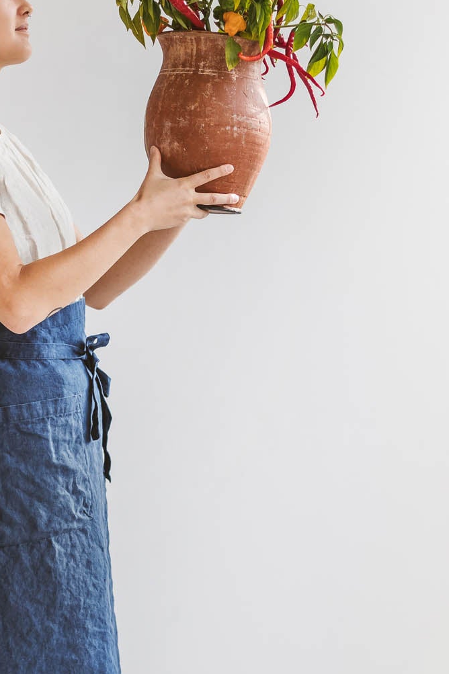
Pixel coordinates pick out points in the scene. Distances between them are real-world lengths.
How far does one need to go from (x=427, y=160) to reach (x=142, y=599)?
1.14 m

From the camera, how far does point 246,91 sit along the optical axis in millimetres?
1635

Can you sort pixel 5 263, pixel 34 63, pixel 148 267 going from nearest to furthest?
pixel 5 263 < pixel 148 267 < pixel 34 63

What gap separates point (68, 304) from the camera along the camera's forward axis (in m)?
1.56

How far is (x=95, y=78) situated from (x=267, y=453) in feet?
2.89

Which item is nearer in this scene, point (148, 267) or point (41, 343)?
point (41, 343)

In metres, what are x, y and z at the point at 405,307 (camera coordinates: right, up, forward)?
(0.40, 0.06, 2.49)

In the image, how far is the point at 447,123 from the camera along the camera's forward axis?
2.49 m

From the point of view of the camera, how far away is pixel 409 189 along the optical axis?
2483 mm

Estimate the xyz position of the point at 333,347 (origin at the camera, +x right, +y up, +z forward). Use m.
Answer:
(0.24, -0.02, 2.47)

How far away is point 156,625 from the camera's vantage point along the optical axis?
244 cm

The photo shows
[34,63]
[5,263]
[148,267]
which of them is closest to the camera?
[5,263]

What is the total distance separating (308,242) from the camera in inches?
96.7

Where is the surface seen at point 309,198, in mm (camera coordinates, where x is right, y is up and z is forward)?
(183, 298, 2454)

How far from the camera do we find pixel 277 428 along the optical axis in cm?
247

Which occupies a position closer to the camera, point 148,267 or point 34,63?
point 148,267

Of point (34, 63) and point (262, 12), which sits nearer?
point (262, 12)

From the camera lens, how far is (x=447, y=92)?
2487 millimetres

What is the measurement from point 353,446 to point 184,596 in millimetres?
493

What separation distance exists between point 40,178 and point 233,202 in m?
0.31

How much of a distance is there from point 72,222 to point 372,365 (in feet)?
3.17

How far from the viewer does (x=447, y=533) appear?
2.52m

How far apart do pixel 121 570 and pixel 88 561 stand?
0.83 meters
